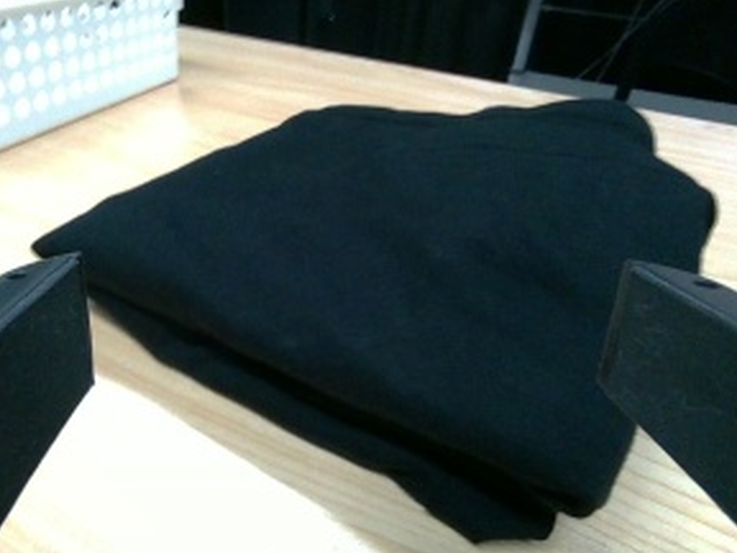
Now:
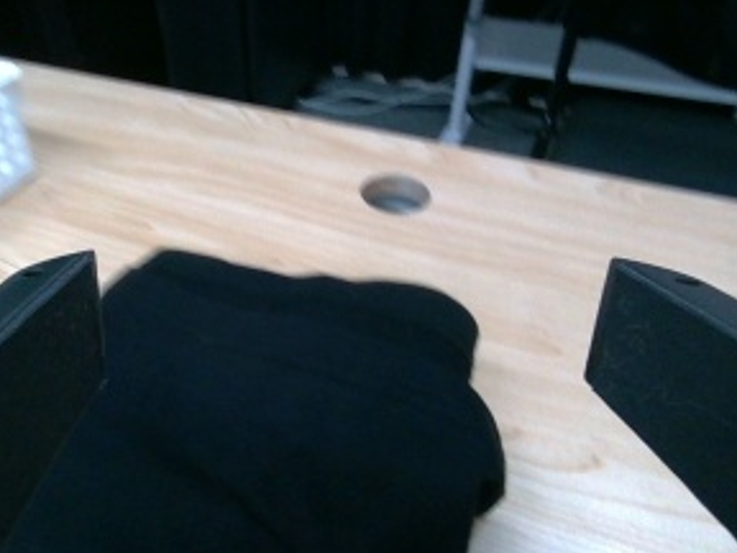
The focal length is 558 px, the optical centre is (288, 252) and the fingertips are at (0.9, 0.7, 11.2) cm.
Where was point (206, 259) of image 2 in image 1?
[371, 109]
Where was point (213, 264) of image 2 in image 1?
[381, 111]
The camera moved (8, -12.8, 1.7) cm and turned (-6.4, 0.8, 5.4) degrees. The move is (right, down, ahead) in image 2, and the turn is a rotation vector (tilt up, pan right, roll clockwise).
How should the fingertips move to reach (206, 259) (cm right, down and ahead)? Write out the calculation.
Same point in image 1: (371, 109)
Lens distortion: small
With the camera's turn undone = (371, 109) rotated by (6.4, -0.8, -5.4) degrees = (349, 34)
Shift in y = 34 - 259 = -225 px
Pixels from centre = 34 - 252 = -218 px
Depth = (focal length * move down - pixels from centre * move ahead) / shift = (558 * (-12.8) - (-218) * 1.7) / (-225) = (-7142.4 - (-370.6)) / (-225) = -6771.8 / (-225) = 30.1 cm
Right of the camera = (x - centre x) * depth / focal length = (206 - 288) * 30.1 / 558 = -4.4 cm
Down from the camera = (y - centre y) * depth / focal length = (259 - 252) * 30.1 / 558 = 0.4 cm
Offset = (right, down, depth) - fingertips = (-4.4, 0.4, 30.1) - (0.9, 0.7, 11.2) = (-5.3, -0.3, 18.9) cm
Between the fingers? no
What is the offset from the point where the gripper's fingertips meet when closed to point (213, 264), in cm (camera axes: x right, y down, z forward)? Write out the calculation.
Same point in image 1: (381, 111)
Lens distortion: small
With the camera's turn undone = (381, 111) rotated by (6.4, -0.8, -5.4) degrees = (359, 35)
Shift in y = 35 - 264 = -229 px
Pixels from centre = 35 - 252 = -217 px
Depth = (focal length * move down - pixels from centre * move ahead) / shift = (558 * (-12.8) - (-217) * 1.7) / (-229) = (-7142.4 - (-368.9)) / (-229) = -6773.5 / (-229) = 29.6 cm
Right of the camera = (x - centre x) * depth / focal length = (213 - 288) * 29.6 / 558 = -4.0 cm
Down from the camera = (y - centre y) * depth / focal length = (264 - 252) * 29.6 / 558 = 0.6 cm
Offset = (right, down, depth) - fingertips = (-4.0, 0.6, 29.6) - (0.9, 0.7, 11.2) = (-4.9, -0.1, 18.4) cm
Between the fingers? no
